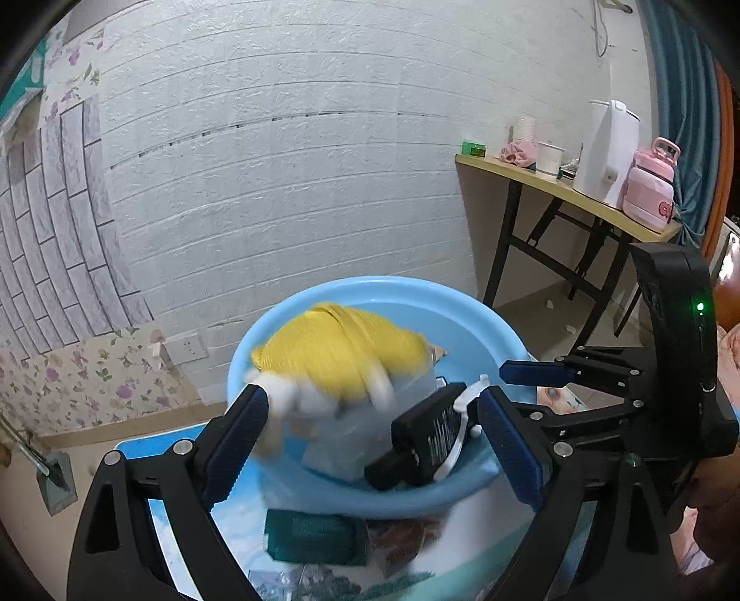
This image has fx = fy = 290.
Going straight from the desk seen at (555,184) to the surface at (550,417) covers 55 centimeters.
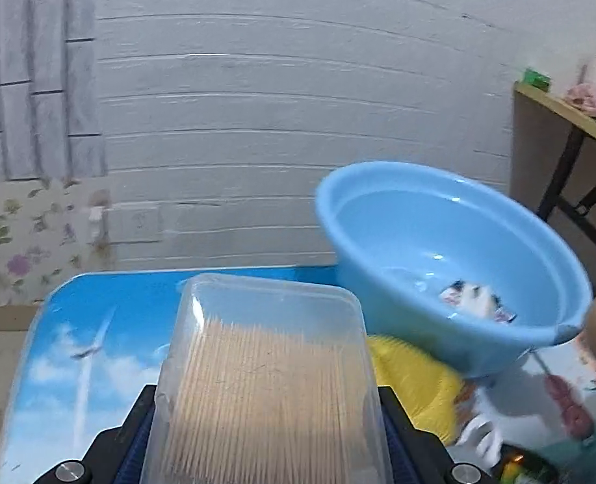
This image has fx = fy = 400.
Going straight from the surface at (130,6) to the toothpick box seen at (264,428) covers 71 centimeters.
